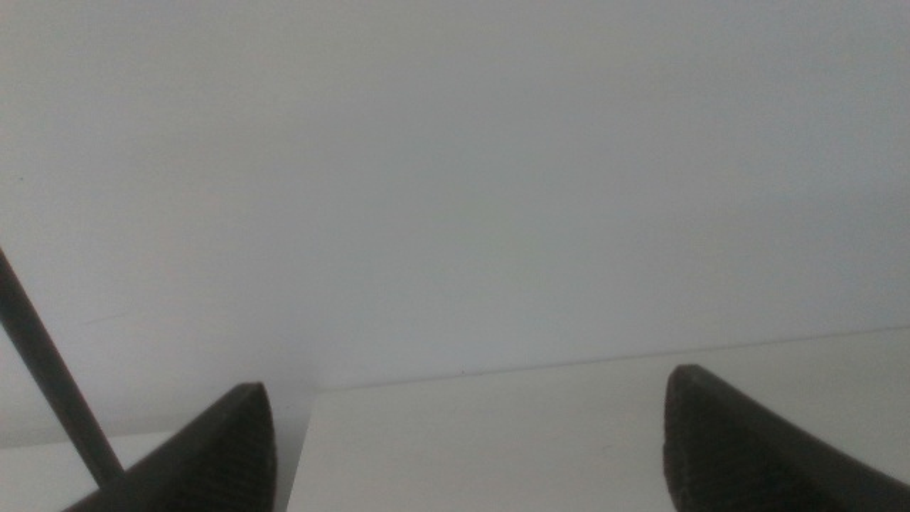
If the hand keeps moving straight where it points, how far until the fingertips are level with the thin dark rod?

0.22 m

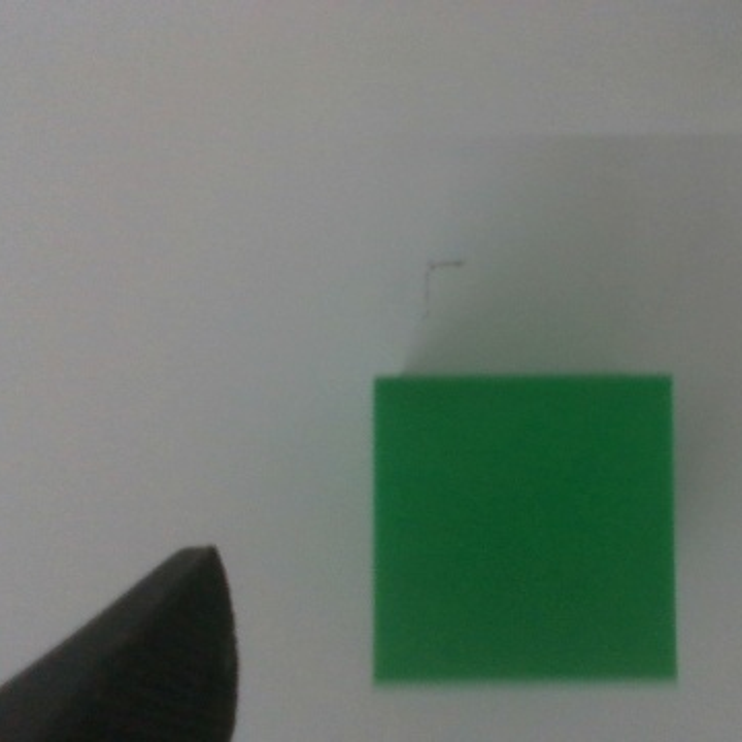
If the hand keeps moving straight where it points, how far until the fingertips are level with the green cube?

0.03 m

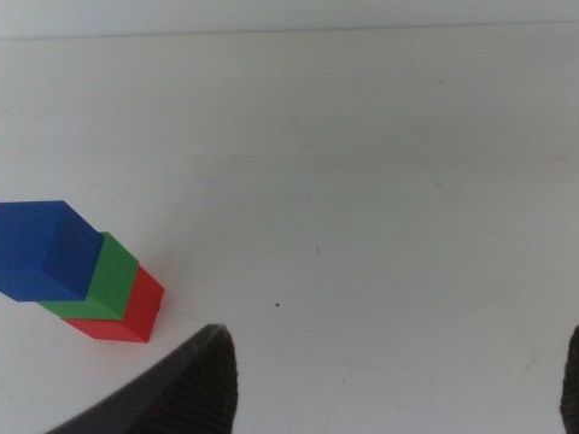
If the hand keeps moving straight where it points, how far until the fingertips are level with the green cube at pixel (104, 303)?

0.25 m

